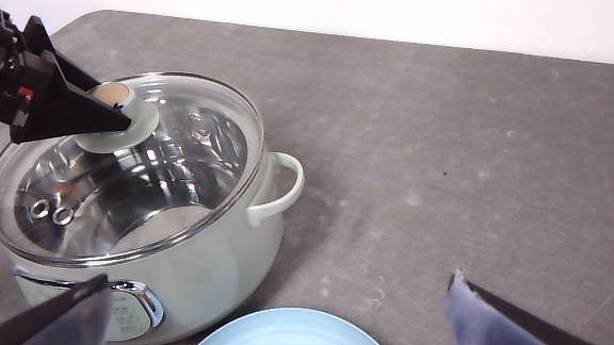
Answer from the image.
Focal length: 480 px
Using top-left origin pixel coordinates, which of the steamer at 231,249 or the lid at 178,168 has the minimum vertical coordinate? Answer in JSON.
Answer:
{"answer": "the lid"}
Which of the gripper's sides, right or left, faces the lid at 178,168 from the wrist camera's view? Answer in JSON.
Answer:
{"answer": "left"}
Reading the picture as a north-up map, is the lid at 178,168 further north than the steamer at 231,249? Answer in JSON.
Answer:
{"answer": "yes"}
